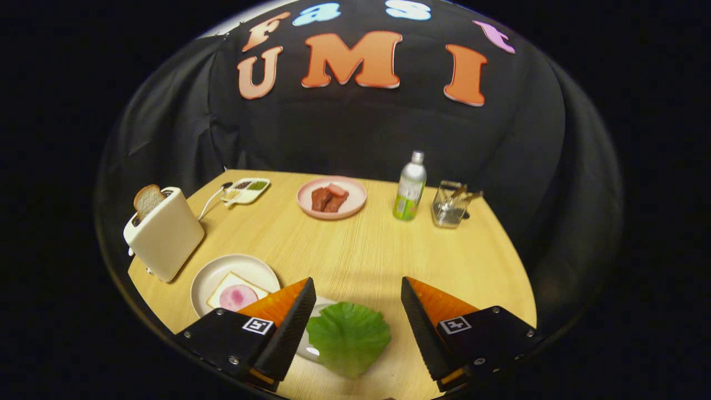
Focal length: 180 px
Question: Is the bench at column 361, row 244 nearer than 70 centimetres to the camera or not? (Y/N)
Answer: Y

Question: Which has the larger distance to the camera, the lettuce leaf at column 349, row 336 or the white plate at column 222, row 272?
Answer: The white plate is the farther one.

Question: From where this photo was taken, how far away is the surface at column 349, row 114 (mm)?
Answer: Approximately 596 millimetres.

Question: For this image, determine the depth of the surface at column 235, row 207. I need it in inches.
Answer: Maybe 19.3 inches.

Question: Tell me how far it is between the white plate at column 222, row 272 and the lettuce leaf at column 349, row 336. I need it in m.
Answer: About 0.288 metres apart.

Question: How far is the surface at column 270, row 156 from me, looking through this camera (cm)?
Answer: It's about 85.2 centimetres away.

